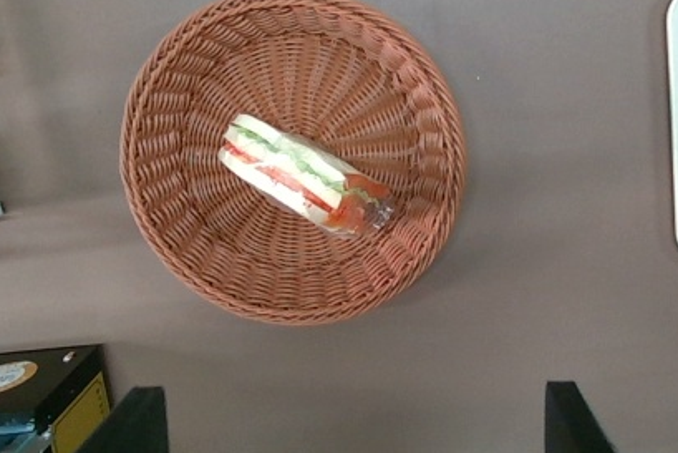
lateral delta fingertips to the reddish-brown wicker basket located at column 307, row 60 Left by 0.068 meters.
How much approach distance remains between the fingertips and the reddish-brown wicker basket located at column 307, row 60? 0.433 meters.
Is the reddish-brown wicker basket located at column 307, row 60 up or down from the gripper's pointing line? Up.
